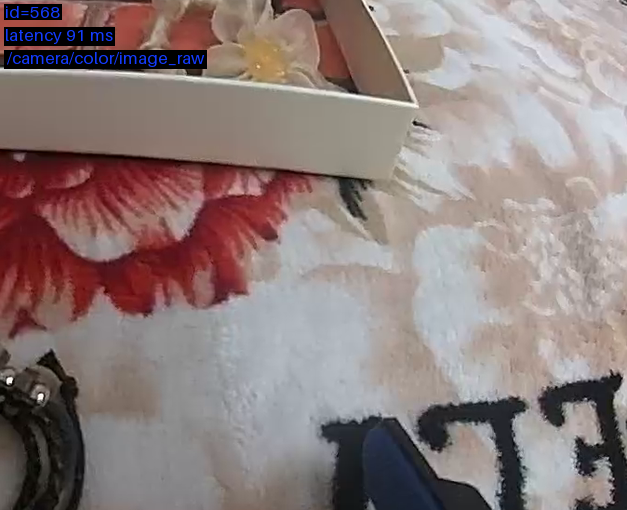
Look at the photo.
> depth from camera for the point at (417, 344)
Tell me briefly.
The camera is 0.166 meters from the point at (417, 344).
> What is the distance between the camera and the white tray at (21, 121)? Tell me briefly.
Its depth is about 0.166 meters.
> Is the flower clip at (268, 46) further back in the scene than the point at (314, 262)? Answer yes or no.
Yes.
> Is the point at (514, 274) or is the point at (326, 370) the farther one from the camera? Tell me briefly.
My answer is the point at (514, 274).
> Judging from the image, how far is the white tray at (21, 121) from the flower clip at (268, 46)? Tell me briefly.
0.095 meters
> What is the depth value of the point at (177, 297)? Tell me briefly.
It's 0.157 meters away.
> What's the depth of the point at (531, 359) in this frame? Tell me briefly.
0.172 meters, roughly.
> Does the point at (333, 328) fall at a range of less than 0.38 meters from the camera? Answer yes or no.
Yes.
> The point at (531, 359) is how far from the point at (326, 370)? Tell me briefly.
Somewhere around 0.070 meters.
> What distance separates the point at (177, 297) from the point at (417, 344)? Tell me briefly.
My estimate is 0.071 meters.
